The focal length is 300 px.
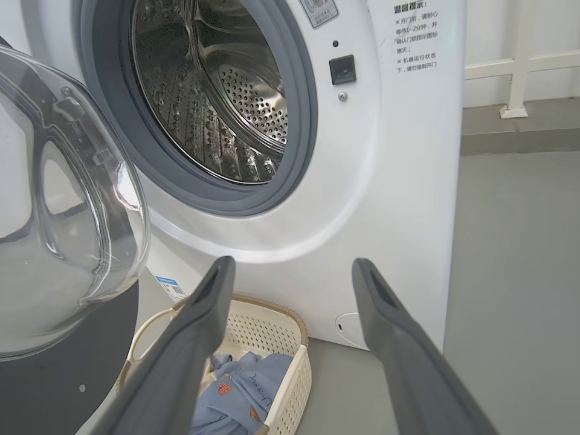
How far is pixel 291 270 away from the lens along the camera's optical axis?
434 millimetres

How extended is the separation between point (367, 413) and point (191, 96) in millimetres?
624

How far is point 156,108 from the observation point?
0.463 meters

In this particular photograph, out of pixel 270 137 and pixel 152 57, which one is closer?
pixel 152 57

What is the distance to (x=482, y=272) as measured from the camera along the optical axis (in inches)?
23.11

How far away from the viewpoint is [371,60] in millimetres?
240

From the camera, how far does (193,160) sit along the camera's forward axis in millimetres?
483

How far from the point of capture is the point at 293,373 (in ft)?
1.203

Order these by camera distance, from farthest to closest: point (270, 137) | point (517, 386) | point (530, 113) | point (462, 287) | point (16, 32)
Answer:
point (530, 113) > point (270, 137) > point (462, 287) > point (517, 386) > point (16, 32)

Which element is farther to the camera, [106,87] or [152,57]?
[152,57]

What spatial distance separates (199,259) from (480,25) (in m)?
0.963

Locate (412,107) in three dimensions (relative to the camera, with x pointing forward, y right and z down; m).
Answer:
(0.238, 0.098, -0.088)

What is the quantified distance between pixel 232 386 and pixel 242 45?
0.626 m

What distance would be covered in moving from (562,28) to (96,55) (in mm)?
1077

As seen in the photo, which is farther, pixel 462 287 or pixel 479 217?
pixel 479 217

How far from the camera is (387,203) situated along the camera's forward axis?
302 mm

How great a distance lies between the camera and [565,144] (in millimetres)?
821

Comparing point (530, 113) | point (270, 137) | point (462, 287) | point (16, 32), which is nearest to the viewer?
point (16, 32)

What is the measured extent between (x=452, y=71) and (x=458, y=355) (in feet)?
1.445

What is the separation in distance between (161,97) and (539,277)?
0.749 meters

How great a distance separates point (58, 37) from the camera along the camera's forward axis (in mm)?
347

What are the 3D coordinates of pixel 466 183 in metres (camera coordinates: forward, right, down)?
(0.836, 0.495, -0.095)

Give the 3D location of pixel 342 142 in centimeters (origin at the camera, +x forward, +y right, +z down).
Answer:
(30.0, 5.3, -7.5)
